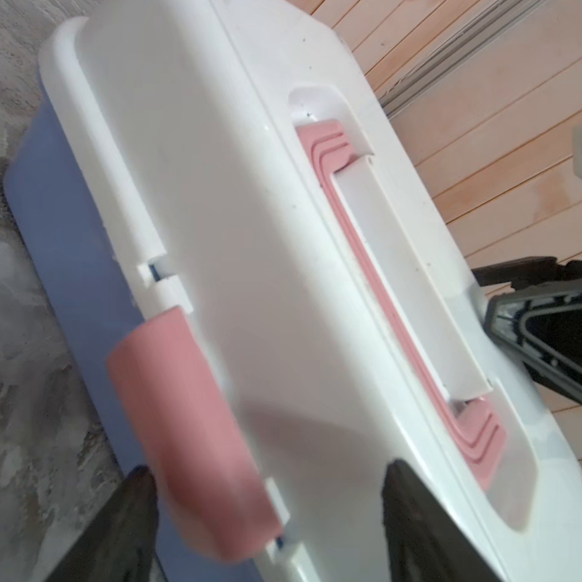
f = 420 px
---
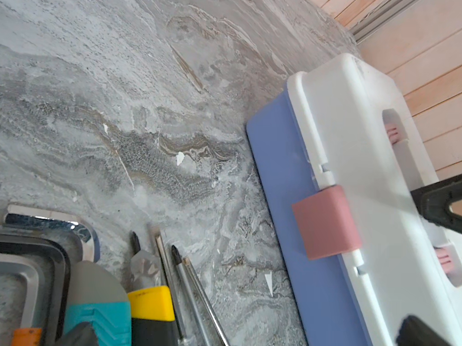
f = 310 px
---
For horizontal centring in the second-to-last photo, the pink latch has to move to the right.
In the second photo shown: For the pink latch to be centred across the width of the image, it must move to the left.
